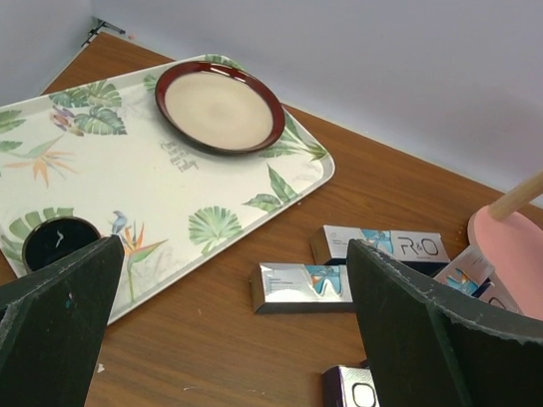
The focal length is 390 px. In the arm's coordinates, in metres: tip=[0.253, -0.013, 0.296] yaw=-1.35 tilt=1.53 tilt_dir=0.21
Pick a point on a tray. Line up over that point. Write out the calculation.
Tray: at (90, 152)
Going straight down, the gripper lands at: (152, 397)
Offset right in the image ~ -0.123 m
Offset up in the image ~ 0.270 m
Image right, in the arm's axes = (cos(yaw), sin(yaw)) = (cos(-1.35), sin(-1.35)) = (0.219, -0.976)
Image up, in the arm's axes = (-sin(yaw), cos(yaw)) = (0.976, 0.219)
Move = offset right * image right + offset up * image up = -0.123 * (0.219, -0.976) + 0.270 * (0.976, 0.219) = (0.237, 0.179) m
New position = tip + move = (0.253, -0.013) + (0.237, 0.179) = (0.490, 0.166) m
Length of the move = sqrt(0.237**2 + 0.179**2) = 0.297 m
Lined up already (within 0.02 m)? 0.297 >= 0.02, so no
